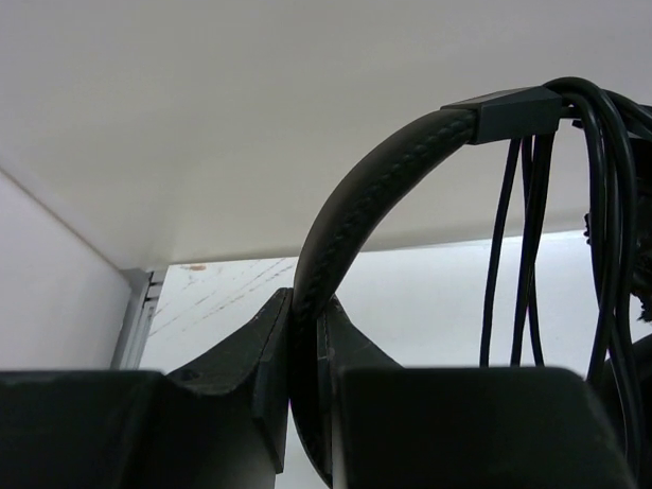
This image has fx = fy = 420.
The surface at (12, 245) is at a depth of 21.7 inches.
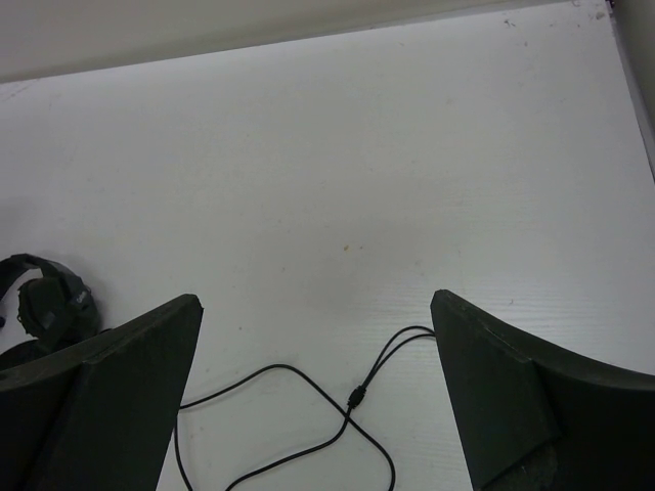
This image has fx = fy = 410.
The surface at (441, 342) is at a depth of 5.4 inches.
